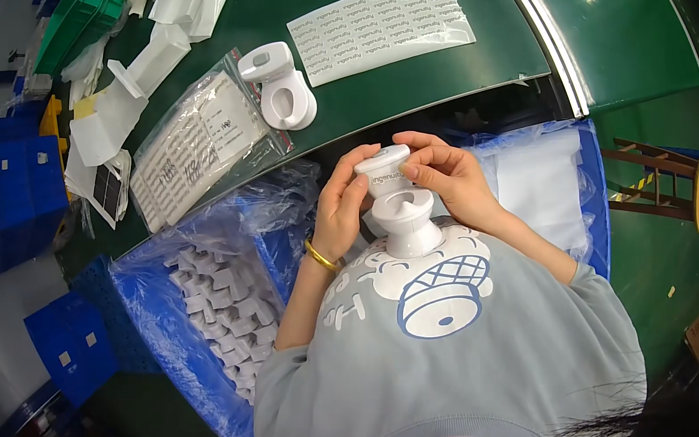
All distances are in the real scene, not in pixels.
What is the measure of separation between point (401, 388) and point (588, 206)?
40.69 inches

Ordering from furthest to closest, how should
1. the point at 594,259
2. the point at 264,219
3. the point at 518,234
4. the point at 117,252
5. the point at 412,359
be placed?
1. the point at 594,259
2. the point at 117,252
3. the point at 264,219
4. the point at 518,234
5. the point at 412,359

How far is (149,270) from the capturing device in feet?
2.011

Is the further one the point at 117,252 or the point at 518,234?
the point at 117,252

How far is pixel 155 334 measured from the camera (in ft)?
1.908

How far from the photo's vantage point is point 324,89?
1.187ft

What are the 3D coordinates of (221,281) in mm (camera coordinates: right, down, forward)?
(-368, 178, 713)

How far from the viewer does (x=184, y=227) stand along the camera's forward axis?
0.435 meters

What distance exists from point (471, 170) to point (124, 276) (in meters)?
0.840

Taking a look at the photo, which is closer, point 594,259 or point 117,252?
point 117,252

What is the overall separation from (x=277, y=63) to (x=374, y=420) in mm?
365

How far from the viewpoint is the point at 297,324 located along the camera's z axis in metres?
0.343

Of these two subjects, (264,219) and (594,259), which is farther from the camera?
(594,259)

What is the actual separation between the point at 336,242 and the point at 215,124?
0.905 feet

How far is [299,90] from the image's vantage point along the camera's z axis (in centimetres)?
31.6

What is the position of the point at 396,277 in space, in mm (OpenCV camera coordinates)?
(44, 56, 251)

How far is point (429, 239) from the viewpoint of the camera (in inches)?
10.84

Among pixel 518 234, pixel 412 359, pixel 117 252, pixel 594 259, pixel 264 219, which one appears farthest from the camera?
pixel 594 259

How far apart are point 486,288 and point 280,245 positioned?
35.1 centimetres

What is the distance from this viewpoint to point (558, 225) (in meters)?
0.786

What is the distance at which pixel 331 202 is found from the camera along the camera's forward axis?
0.979 ft

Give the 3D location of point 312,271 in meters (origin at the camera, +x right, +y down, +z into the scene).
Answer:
(-0.045, 0.064, 0.324)

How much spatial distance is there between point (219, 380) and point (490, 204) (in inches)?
36.00
